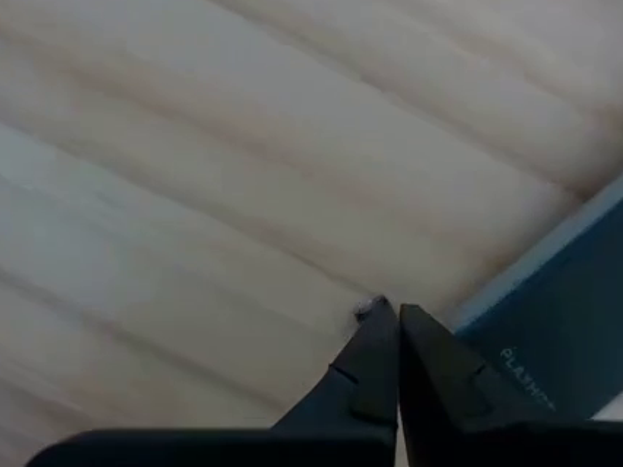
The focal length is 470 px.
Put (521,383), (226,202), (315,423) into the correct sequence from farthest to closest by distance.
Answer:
(226,202), (521,383), (315,423)

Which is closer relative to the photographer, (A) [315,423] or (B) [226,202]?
(A) [315,423]

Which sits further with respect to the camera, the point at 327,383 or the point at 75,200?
the point at 75,200

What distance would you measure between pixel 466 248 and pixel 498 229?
0.01 metres

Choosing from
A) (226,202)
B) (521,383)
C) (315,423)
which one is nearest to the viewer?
(315,423)

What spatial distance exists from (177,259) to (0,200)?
4.9 centimetres

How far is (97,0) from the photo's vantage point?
0.14 m

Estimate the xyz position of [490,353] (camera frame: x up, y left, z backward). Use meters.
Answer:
(-0.030, -0.045, -0.116)

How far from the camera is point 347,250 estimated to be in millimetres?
137

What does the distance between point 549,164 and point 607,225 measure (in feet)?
0.11

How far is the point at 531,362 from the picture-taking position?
0.12m

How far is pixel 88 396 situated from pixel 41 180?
0.195ft

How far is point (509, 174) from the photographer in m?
0.14

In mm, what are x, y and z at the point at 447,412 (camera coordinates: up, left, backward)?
(-24, -18, -62)

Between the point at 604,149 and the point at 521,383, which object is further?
the point at 604,149

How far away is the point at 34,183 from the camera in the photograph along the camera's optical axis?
0.13 metres

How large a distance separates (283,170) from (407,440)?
81 millimetres

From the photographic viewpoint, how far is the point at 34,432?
12.7cm

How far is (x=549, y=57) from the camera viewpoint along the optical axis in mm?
147

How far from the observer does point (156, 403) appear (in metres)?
0.13

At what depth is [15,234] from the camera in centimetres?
13.2

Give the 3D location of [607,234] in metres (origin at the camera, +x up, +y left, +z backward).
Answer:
(0.000, -0.076, -0.117)

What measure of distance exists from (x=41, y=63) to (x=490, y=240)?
13.8 cm
